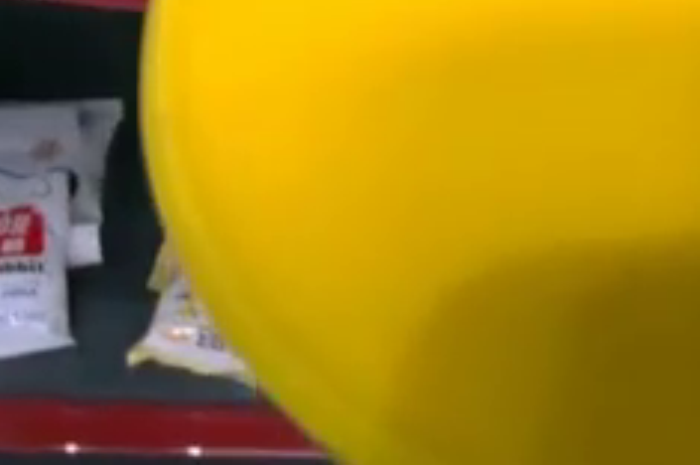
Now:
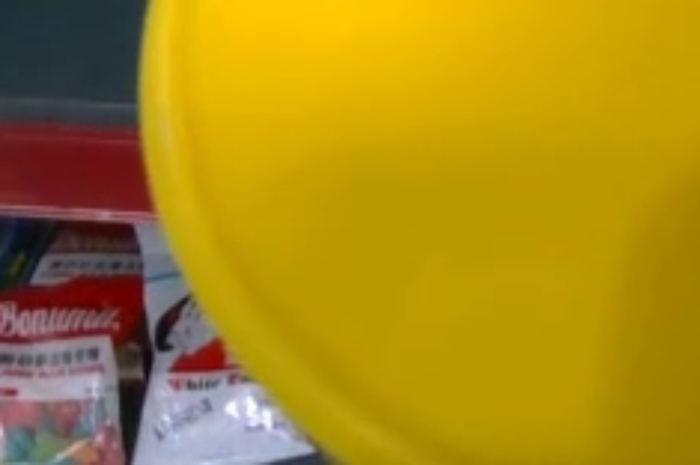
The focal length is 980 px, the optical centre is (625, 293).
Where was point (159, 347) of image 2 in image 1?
out of view
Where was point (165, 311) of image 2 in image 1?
out of view
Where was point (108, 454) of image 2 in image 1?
out of view
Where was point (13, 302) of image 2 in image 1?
out of view
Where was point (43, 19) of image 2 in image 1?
out of view
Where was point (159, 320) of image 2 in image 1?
out of view
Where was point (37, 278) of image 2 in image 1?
out of view
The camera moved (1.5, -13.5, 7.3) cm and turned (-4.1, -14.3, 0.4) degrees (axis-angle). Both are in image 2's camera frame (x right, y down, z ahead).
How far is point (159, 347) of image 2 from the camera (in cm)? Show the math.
Same point in image 1: out of view, so can't triangulate
Depth by eye ≈ 75.3 cm
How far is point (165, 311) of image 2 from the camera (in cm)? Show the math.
Same point in image 1: out of view, so can't triangulate
Depth by eye ≈ 76.2 cm
